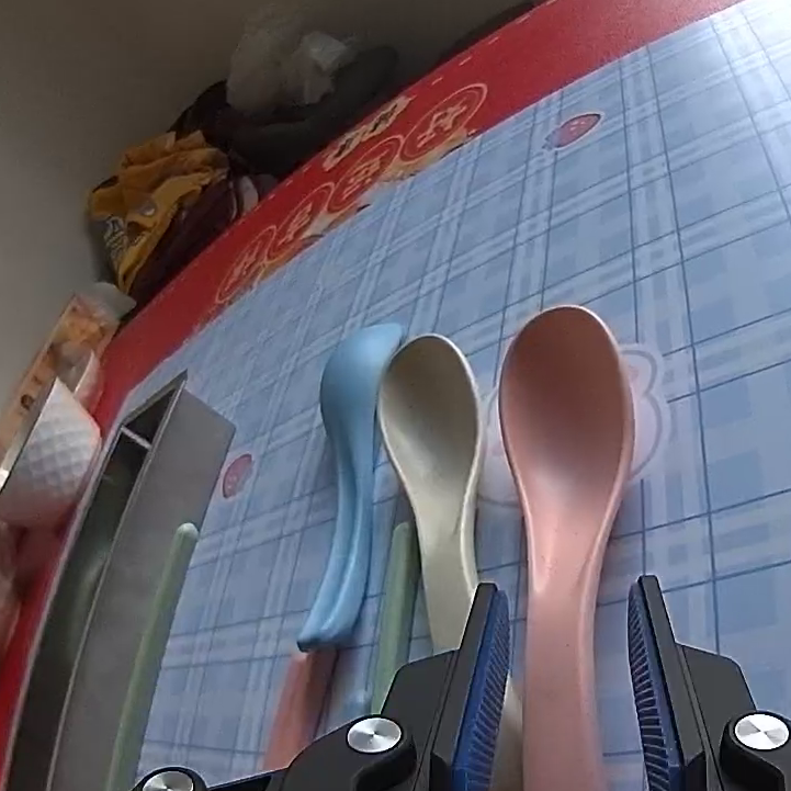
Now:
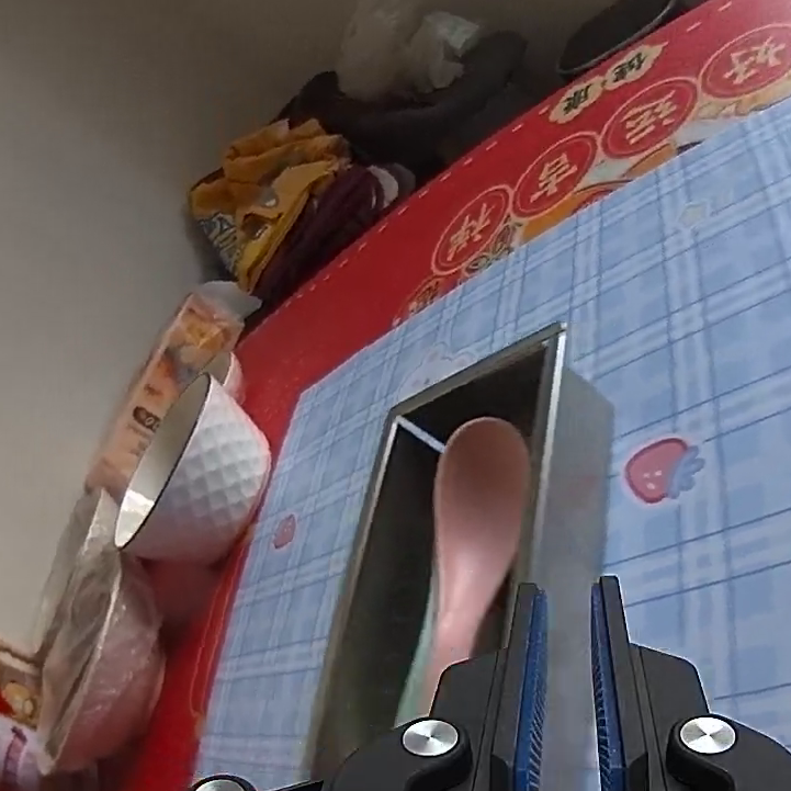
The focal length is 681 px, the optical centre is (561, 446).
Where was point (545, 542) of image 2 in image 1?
[139, 517]
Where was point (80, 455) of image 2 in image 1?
out of view
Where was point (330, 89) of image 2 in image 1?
[219, 100]
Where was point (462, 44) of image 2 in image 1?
[331, 63]
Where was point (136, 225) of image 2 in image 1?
[40, 226]
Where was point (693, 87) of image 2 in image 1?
[398, 145]
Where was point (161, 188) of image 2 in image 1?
[65, 191]
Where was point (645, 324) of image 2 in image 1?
[273, 363]
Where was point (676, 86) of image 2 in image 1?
[392, 143]
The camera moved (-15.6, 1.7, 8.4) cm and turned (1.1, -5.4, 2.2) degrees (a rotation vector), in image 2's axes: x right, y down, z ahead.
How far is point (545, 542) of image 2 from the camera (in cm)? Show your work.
Match in image 1: (139, 517)
Lens distortion: too large to triangulate
Depth by eye ≈ 19.0 cm
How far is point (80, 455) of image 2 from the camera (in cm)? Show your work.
Match in image 1: out of view, so can't triangulate
Depth by eye ≈ 68.6 cm
